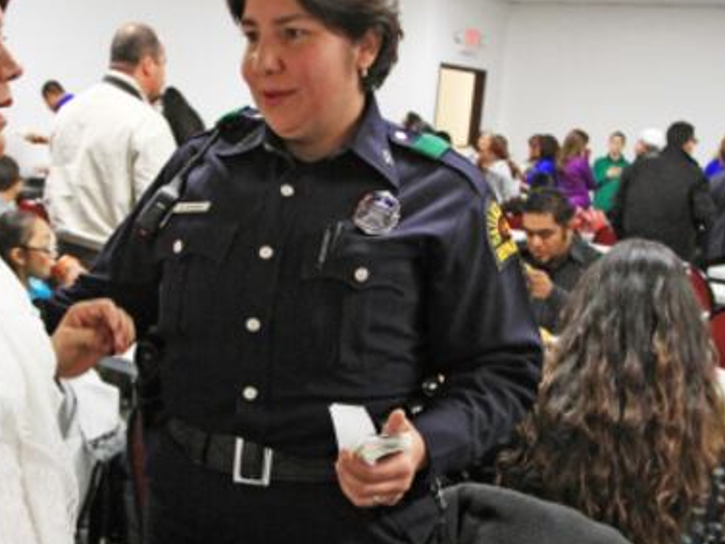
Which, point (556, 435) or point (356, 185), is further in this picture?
point (556, 435)

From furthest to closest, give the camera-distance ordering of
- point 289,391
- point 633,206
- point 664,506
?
point 633,206
point 664,506
point 289,391

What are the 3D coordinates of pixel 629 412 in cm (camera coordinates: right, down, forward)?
(48, 26, 204)

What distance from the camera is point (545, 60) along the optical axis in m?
16.5

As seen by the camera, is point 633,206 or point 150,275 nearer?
point 150,275

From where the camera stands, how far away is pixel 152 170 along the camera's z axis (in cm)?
400

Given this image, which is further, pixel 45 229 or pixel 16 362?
pixel 45 229

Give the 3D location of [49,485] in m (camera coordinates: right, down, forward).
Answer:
(-0.34, 0.23, 1.16)

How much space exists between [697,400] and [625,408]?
0.43ft

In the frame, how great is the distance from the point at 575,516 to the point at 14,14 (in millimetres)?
9746

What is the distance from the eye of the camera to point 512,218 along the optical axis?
679cm

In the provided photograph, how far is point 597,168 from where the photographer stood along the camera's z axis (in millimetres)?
13638

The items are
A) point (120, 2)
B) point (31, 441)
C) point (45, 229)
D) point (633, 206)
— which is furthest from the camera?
point (120, 2)

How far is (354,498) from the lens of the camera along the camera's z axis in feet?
4.81

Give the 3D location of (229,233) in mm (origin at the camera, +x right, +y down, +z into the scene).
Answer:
(-201, -57, 1680)

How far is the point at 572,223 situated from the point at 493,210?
101 inches

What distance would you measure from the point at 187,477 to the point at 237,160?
0.50 meters

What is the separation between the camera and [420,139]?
1.75 m

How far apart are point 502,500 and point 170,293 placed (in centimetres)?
63

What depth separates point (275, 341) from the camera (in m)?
1.61

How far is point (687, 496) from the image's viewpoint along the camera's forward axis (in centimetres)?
205

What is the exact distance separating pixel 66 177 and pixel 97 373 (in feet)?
3.47

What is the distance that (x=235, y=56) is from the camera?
1363 centimetres
